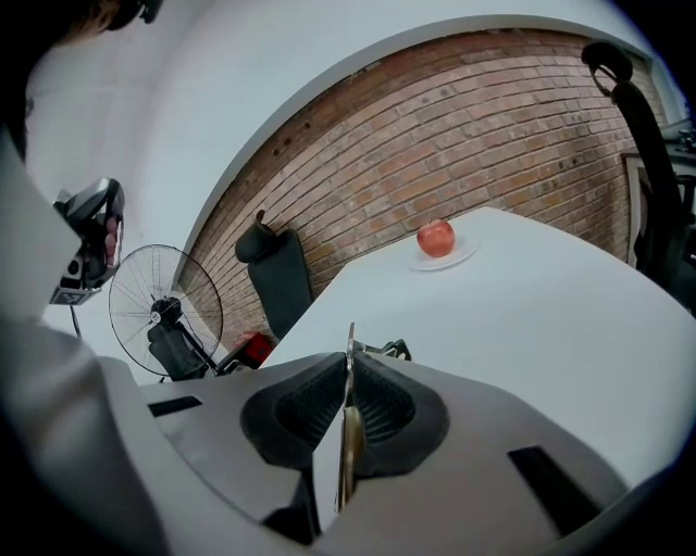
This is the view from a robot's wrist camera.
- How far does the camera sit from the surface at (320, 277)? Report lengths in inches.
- 34.4 in
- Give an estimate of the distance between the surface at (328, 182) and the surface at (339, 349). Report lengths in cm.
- 64.9 cm
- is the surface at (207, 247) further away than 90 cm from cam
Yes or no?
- Yes
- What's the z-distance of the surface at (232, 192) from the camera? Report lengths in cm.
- 80.9 cm
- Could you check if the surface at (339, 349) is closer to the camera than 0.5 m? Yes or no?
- Yes
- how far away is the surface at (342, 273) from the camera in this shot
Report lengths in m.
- 0.656 m
